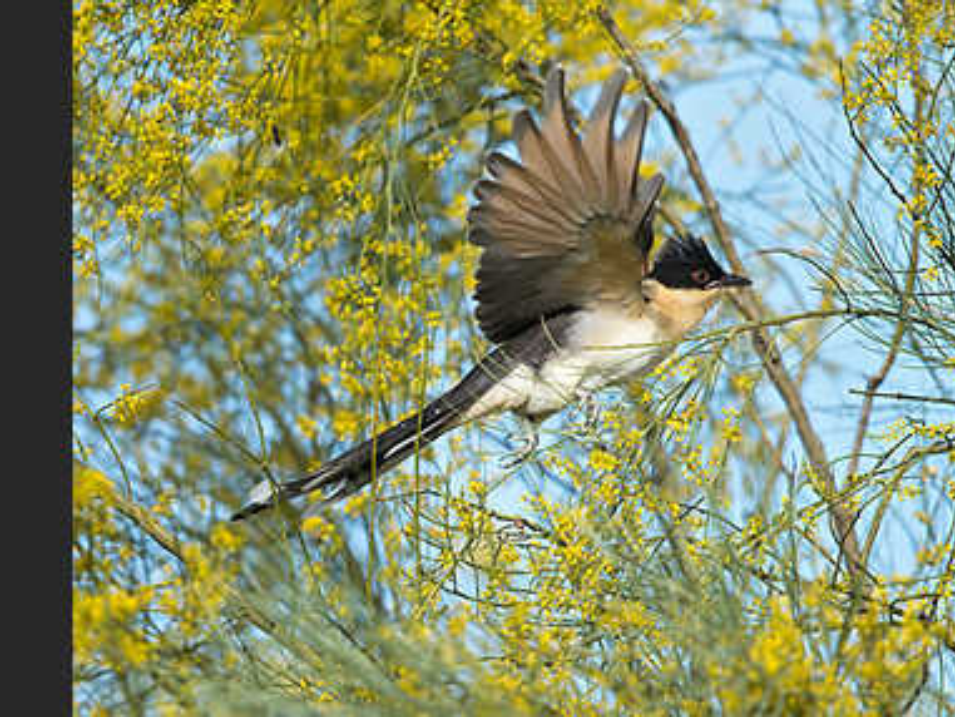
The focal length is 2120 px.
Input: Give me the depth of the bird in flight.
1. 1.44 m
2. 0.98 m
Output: 1
